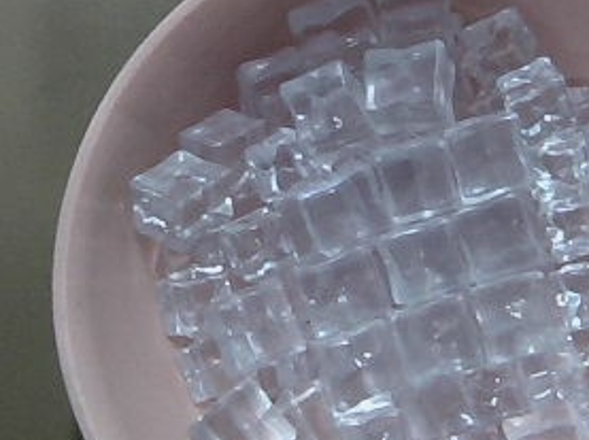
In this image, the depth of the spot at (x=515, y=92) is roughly 30.4 centimetres.
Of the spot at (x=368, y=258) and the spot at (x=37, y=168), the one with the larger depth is the spot at (x=37, y=168).
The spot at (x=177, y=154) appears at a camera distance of 31.1 centimetres.
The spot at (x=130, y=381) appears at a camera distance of 29.7 centimetres.
